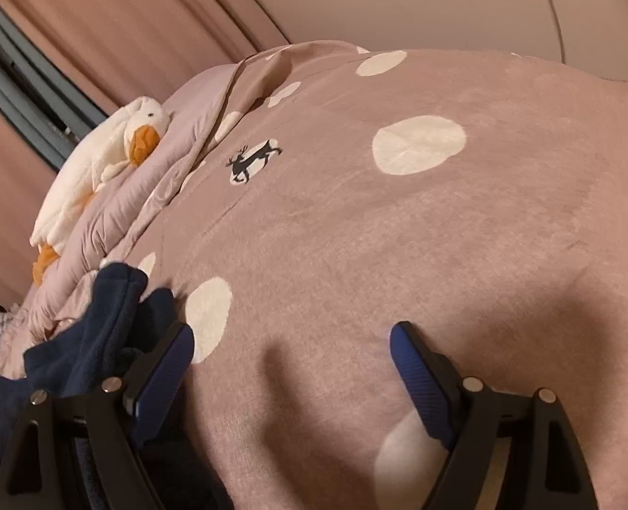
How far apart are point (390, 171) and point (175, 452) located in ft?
0.683

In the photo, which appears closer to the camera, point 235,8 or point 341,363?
point 341,363

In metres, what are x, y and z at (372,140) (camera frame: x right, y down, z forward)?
(0.043, -0.082, 0.194)

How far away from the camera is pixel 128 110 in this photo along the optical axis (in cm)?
62.1

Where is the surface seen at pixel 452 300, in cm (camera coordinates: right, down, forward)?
(5.5, 1.8, 10.5)

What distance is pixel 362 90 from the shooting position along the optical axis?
9.92 inches

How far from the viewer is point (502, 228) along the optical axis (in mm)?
106

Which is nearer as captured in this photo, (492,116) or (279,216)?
(492,116)

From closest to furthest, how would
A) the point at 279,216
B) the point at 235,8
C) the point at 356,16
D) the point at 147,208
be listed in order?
the point at 279,216, the point at 147,208, the point at 356,16, the point at 235,8

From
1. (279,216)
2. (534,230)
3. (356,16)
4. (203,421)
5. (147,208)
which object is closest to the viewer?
(534,230)

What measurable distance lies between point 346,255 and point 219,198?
0.597ft

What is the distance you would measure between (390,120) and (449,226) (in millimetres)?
115

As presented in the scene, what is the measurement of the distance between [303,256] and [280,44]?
1.323 m

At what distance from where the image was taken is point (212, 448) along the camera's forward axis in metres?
0.120

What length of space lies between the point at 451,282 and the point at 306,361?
72 mm

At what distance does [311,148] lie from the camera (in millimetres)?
234

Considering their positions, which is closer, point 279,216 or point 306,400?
point 306,400

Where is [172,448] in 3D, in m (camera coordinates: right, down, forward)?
(-0.078, 0.111, 0.123)

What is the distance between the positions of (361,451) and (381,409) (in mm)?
18

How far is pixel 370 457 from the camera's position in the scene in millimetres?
86

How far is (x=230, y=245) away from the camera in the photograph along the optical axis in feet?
0.708

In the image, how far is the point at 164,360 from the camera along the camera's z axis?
8.2 cm

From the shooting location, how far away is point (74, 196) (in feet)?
1.742
